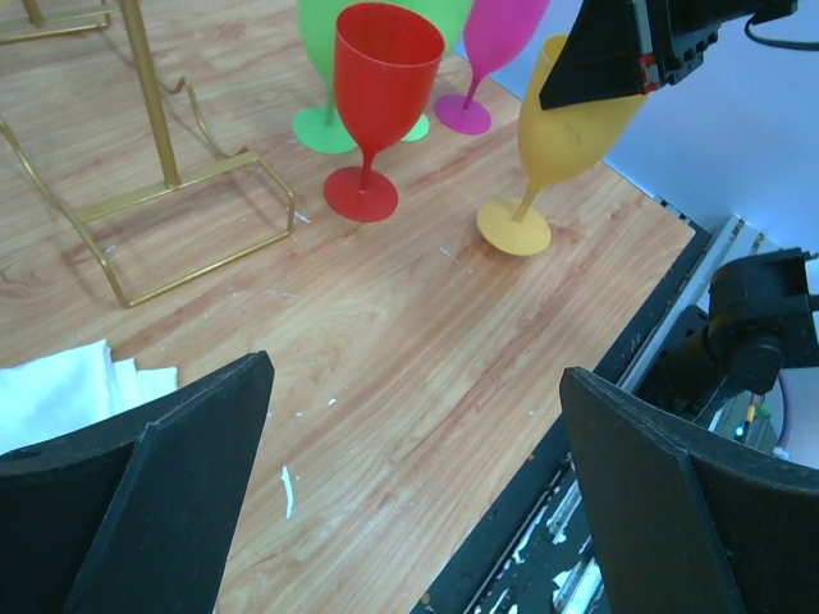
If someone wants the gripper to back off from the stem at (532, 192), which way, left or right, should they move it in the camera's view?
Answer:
left
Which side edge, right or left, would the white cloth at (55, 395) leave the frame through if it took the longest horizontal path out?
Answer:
right
